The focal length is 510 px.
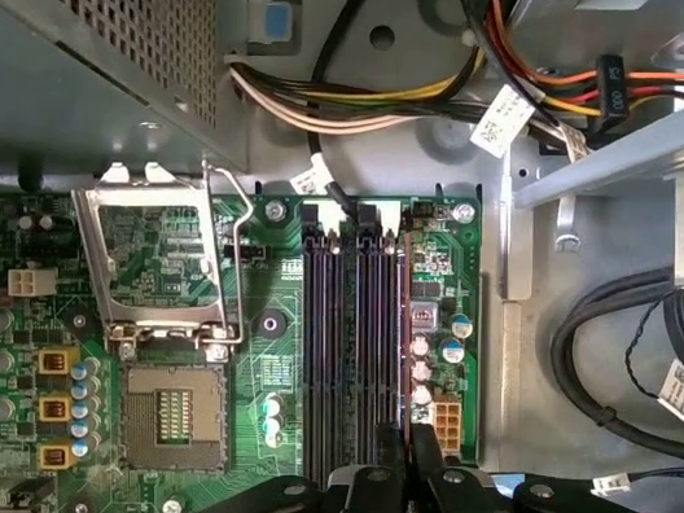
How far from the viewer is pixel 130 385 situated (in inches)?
7.85

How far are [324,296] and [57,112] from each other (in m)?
0.103

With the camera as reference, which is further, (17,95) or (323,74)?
(323,74)

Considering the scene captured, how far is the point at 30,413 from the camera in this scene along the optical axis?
205 mm

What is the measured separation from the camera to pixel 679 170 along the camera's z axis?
0.450 ft

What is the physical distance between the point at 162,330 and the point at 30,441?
0.072 m

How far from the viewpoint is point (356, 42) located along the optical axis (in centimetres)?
20.8

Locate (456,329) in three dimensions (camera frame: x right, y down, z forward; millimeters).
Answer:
(43, 27, 188)

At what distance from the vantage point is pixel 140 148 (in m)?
0.159

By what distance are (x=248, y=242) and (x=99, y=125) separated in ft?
0.245

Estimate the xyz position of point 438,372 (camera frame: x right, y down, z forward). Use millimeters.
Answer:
(37, 44, 190)

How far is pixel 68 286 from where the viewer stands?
20.4cm

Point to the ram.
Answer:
(404, 340)

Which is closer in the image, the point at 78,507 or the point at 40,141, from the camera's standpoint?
the point at 40,141

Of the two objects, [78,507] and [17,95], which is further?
[78,507]

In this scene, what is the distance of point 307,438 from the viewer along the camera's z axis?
0.632 ft

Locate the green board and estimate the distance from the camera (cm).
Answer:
(267,393), 19.9 cm

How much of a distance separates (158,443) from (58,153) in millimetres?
112

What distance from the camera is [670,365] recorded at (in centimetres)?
20.2

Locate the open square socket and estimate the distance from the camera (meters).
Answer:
[176,417], 0.200 meters
